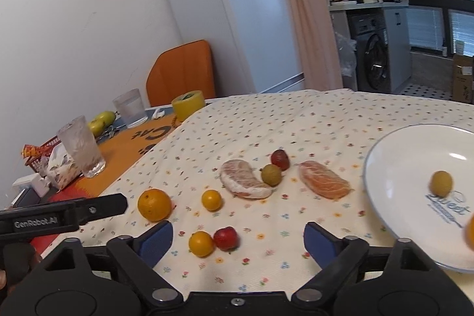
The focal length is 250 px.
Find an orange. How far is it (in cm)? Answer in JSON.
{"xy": [154, 204], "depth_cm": 28.4}
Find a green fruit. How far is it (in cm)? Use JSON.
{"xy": [271, 174], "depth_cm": 28.5}
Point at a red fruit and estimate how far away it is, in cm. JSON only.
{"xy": [226, 238], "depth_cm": 22.5}
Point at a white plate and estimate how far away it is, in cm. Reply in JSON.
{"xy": [401, 164], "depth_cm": 23.4}
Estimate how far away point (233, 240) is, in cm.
22.6
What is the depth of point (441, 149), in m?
0.222
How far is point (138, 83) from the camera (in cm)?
124.2
